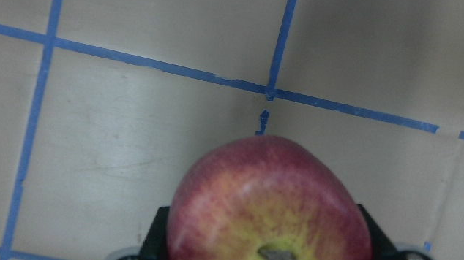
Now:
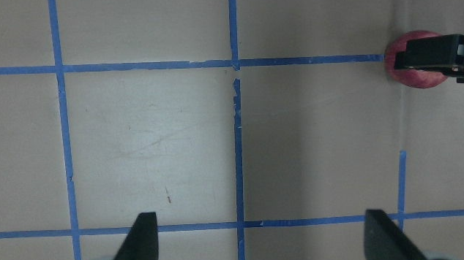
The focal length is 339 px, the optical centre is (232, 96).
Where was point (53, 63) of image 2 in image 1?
[43, 32]
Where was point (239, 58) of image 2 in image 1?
[276, 86]
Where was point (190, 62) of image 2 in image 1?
[216, 76]
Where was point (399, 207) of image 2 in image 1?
out of view
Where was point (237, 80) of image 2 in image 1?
[266, 113]
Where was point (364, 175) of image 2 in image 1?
hidden
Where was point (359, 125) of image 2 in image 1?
[390, 203]
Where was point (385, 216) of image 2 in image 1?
on the gripper
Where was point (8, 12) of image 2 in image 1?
out of view
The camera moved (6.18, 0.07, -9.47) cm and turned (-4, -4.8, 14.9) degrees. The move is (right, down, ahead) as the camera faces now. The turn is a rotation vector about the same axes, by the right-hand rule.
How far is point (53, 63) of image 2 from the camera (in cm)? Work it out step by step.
Match in image 1: (43, 32)
Lens distortion: small
Without the rotation = (43, 32) rotated by (4, 4.8, -14.9) degrees = (64, 57)
Shift in x = 64 - 53 = 11 px
Pixels from centre = 64 - 232 = -168 px
Depth = (focal length * move right - pixels from centre * move ahead) / shift = (339 * 6.18 - (-168) * (-9.47)) / 11 = (2095.02 - 1590.96) / 11 = 504.06 / 11 = 45.8 cm
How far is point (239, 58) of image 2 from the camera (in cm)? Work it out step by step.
Match in image 1: (276, 86)
Lens distortion: small
Without the rotation = (276, 86) rotated by (4, 4.8, -14.9) degrees = (298, 47)
Shift in x = 298 - 239 = 59 px
Pixels from centre = 298 - 232 = 66 px
Depth = (focal length * move right - pixels from centre * move ahead) / shift = (339 * 6.18 - 66 * (-9.47)) / 59 = (2095.02 - (-625.02)) / 59 = 2720.04 / 59 = 46.1 cm
